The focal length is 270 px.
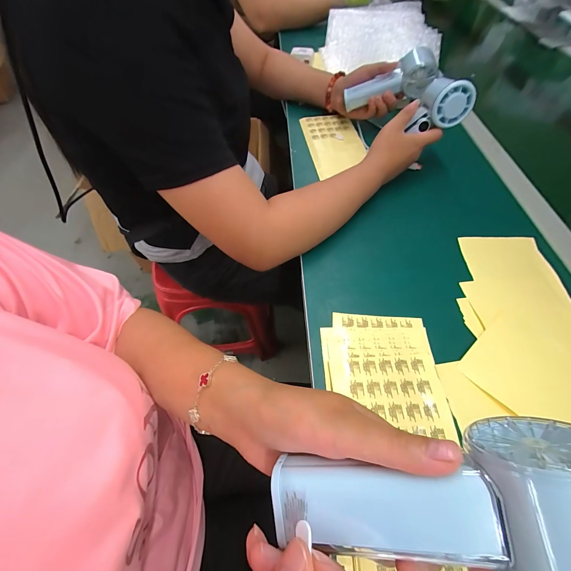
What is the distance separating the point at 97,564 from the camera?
145mm

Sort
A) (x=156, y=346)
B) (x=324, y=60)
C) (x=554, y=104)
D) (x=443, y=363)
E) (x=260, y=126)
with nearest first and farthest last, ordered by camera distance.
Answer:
(x=156, y=346) → (x=443, y=363) → (x=324, y=60) → (x=554, y=104) → (x=260, y=126)

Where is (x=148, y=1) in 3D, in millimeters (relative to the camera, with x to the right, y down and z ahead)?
(-123, -254, 241)

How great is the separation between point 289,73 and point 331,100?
0.11m

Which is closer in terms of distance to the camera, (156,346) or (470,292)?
(156,346)

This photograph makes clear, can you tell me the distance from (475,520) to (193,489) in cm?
30.4

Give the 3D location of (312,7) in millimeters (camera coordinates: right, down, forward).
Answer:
(84, -855, 828)

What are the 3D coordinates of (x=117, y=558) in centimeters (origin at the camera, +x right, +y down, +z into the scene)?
(-9.6, 15.7, 15.4)

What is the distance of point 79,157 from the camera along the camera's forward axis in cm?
40.5

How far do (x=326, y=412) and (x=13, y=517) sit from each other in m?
0.16

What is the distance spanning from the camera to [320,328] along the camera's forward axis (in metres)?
0.32

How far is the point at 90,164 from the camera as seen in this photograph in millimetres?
399

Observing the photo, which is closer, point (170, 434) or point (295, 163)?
point (170, 434)

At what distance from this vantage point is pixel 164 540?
25.2 centimetres

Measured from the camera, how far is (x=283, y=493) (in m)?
0.14

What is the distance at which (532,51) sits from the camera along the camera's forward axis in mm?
840

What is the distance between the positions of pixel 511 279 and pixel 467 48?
66.46 inches

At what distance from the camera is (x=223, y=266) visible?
1.763 ft

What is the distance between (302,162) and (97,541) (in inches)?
20.96

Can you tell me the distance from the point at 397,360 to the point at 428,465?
17.6 centimetres

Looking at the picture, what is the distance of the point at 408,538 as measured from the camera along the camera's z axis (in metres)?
0.12

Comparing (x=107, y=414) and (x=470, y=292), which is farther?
(x=470, y=292)

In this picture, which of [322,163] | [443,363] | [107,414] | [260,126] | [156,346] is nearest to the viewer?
[107,414]
